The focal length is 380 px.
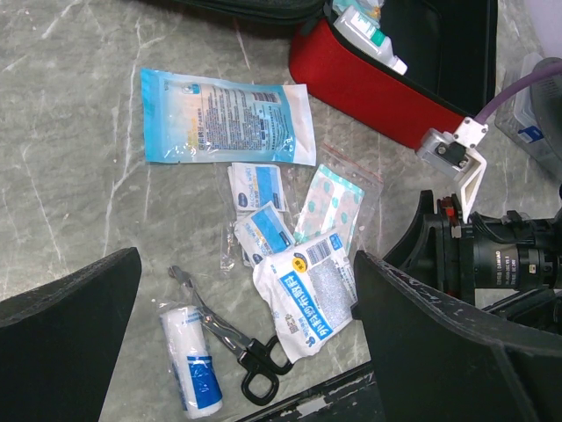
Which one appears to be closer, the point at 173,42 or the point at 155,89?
the point at 155,89

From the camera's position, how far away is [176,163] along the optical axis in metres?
0.349

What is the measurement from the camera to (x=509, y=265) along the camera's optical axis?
30.1cm

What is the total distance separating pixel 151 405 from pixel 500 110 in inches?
23.83

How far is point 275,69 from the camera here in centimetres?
42.6

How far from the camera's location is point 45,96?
0.312 meters

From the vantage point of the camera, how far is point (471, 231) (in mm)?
294

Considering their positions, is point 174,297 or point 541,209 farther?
point 541,209

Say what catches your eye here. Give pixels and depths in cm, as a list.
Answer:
- white dressing packet (309, 294): 35.8 cm
- medicine kit (381, 83): 39.3 cm

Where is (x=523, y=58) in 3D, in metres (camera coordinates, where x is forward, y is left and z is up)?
(0.666, -0.414, 0.260)

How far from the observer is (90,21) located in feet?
1.130

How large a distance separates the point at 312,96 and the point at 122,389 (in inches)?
13.80

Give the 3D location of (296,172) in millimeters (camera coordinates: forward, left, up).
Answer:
(406, -16, 41)

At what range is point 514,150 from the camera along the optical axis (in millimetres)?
588

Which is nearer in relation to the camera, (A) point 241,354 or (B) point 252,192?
(A) point 241,354

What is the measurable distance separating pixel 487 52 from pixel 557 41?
0.379 meters

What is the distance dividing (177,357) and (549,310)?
491 millimetres

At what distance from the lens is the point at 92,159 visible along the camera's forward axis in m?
0.317
